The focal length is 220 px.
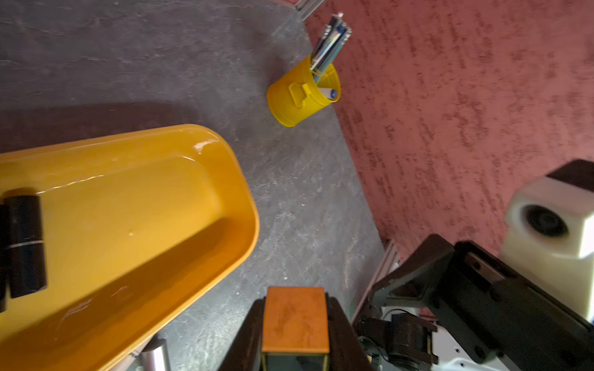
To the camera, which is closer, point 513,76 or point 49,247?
point 49,247

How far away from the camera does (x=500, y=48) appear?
468 millimetres

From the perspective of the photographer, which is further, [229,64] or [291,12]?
[291,12]

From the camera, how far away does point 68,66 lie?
0.781 ft

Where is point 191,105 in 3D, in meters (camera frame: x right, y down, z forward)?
(-0.159, -0.112, 0.332)

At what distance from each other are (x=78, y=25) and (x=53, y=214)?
204 mm

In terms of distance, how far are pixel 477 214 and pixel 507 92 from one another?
282 mm

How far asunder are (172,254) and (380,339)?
0.404 metres

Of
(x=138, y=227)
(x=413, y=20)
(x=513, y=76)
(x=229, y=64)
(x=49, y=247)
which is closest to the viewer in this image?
(x=49, y=247)

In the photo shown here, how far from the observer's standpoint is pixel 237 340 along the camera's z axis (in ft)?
0.230

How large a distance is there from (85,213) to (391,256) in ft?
2.447

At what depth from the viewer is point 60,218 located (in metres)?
0.208

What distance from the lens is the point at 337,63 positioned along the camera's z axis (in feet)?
2.202

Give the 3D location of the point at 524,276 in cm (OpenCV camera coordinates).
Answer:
(16.8, 6.3, 16.6)

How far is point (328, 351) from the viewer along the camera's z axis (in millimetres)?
71

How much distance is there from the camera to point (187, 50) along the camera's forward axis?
346mm

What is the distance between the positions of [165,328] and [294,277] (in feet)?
0.705

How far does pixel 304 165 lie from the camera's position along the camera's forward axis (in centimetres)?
50.2

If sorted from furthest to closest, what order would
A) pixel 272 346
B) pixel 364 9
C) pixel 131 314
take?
pixel 364 9, pixel 131 314, pixel 272 346

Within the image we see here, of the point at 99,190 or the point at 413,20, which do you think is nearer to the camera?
the point at 99,190

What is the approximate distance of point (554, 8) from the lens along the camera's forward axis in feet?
1.356

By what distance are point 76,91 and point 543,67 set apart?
0.768 m

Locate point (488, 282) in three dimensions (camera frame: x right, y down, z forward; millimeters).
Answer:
(152, 72, 178)
